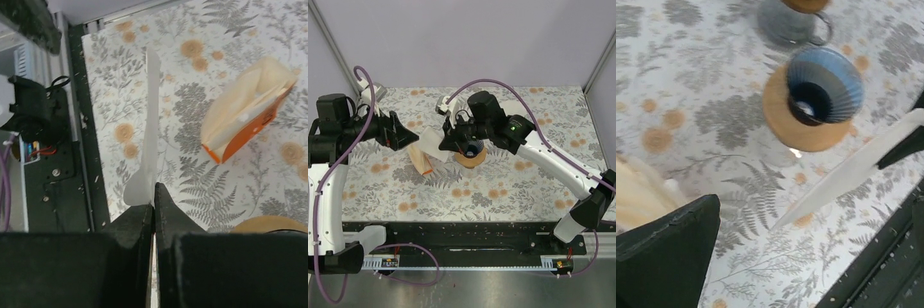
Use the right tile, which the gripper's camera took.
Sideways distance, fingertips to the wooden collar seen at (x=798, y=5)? 0.031 meters to the left
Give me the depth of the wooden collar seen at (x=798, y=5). 0.509 meters
